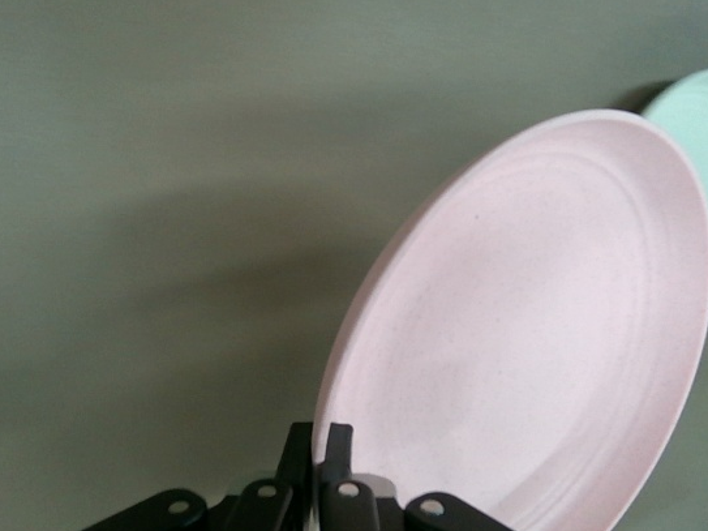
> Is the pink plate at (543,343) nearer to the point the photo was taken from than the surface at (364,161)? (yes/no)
yes
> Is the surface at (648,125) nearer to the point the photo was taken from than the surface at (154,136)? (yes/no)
yes
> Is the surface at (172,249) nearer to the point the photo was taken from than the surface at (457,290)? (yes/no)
no
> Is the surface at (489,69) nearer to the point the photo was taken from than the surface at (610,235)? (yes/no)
no
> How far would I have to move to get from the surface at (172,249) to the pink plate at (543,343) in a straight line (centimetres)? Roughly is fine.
20
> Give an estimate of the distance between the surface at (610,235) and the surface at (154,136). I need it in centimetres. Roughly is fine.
23
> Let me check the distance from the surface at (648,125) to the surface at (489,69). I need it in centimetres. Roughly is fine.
17
